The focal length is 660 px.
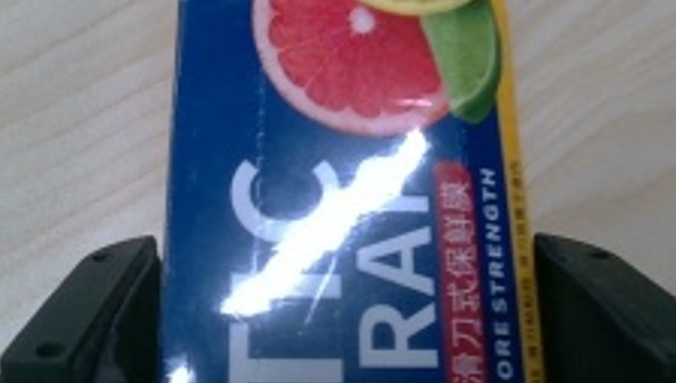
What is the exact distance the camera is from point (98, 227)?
0.13m

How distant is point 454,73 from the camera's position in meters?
0.09

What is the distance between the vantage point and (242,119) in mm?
85

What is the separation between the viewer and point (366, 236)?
8.3 centimetres

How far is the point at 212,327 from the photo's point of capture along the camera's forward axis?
0.239 feet

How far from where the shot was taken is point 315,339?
0.08m

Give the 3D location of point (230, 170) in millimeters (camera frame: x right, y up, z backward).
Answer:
(-14, 3, -83)

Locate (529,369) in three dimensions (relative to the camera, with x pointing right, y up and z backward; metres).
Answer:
(0.022, -0.021, -0.078)

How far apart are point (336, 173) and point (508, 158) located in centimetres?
2.4

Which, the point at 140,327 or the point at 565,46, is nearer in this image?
the point at 140,327

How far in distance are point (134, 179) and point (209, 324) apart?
0.222 ft

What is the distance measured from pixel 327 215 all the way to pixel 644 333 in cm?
3.8

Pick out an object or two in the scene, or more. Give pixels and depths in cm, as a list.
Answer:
- box (351, 107): 8.8 cm

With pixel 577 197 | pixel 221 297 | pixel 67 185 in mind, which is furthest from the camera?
pixel 577 197

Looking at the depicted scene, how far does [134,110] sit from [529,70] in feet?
0.31

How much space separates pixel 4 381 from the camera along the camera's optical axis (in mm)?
61

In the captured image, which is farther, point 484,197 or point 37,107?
point 37,107

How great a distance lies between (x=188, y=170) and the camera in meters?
0.08
